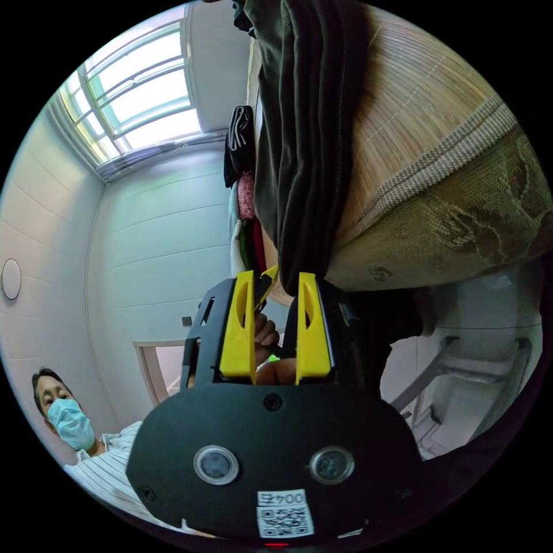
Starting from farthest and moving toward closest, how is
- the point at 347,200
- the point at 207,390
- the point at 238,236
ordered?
the point at 238,236, the point at 347,200, the point at 207,390

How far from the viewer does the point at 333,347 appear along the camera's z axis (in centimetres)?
6.8

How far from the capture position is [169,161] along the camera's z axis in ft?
6.27

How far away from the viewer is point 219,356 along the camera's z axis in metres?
0.07

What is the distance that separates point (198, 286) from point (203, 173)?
5.718 ft

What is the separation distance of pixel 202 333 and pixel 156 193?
2.94 meters

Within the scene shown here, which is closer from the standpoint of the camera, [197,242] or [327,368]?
[327,368]

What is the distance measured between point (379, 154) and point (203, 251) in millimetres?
2105

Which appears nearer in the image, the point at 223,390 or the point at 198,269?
the point at 223,390

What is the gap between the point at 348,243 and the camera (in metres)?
0.15

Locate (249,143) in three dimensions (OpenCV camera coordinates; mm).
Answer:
(-169, -792, 716)

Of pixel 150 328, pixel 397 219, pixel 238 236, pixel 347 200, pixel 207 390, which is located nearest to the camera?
pixel 207 390

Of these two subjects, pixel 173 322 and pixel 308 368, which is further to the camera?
pixel 173 322

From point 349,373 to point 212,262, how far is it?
203.8cm

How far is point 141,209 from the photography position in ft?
5.92

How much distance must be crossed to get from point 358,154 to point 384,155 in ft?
0.08

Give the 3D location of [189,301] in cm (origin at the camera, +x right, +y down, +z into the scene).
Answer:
(-110.3, 24.9, 180.0)

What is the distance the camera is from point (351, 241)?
5.72 inches

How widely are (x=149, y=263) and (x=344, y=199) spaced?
2.44 metres

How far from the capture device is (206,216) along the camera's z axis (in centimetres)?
194.3

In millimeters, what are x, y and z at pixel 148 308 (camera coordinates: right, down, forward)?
(-1714, 358, 1691)

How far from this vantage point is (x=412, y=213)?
0.250 ft

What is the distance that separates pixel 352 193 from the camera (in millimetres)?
113
